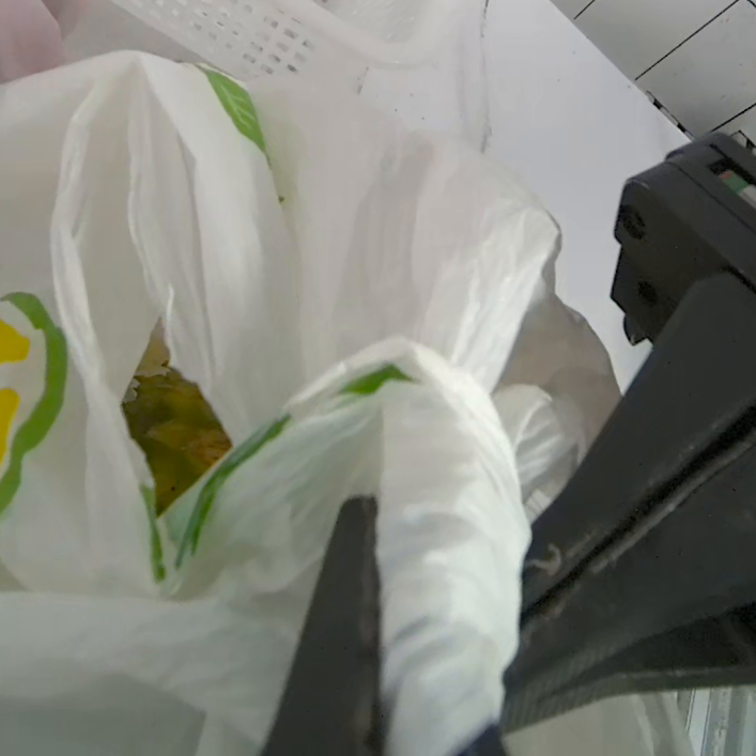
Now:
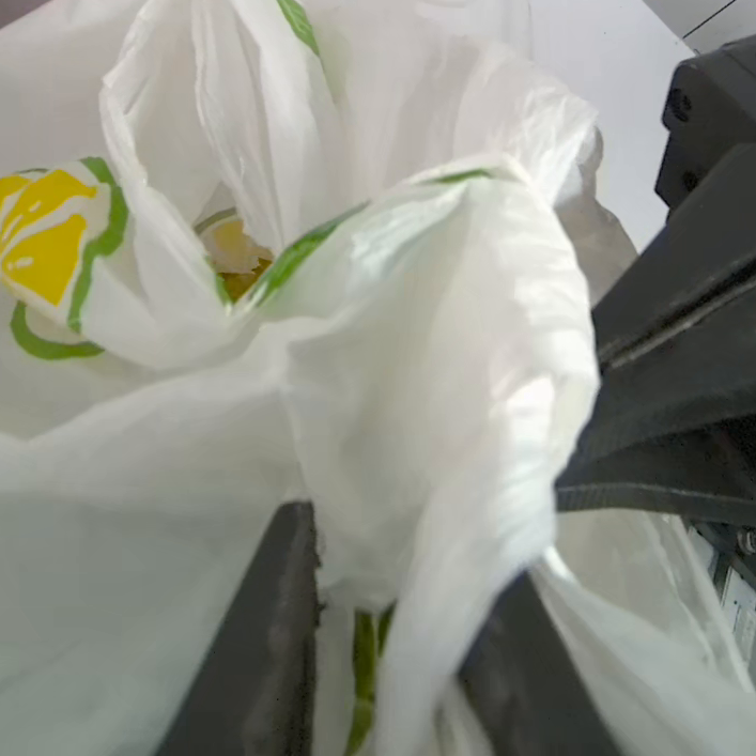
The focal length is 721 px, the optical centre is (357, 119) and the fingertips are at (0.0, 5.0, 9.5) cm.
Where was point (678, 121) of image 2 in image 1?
[631, 236]
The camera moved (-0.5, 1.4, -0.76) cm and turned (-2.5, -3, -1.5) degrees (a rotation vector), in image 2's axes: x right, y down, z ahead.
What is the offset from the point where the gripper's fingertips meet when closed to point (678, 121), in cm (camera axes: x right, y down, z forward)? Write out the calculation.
Same point in image 1: (631, 236)
Lens distortion: small, but non-square pixels can throw off triangulation
Depth ~ 17.0 cm
Right of the camera = (x - centre x) * depth / focal length = (678 - 357) * 17.0 / 721 = 7.6 cm
Down from the camera = (y - centre y) * depth / focal length = (121 - 119) * 17.0 / 721 = 0.0 cm
From the fingertips = (right, down, depth) - fingertips = (7.6, 0.0, 17.0) - (0.0, 5.0, 9.5) = (7.6, -5.0, 7.5) cm
Between the fingers? no
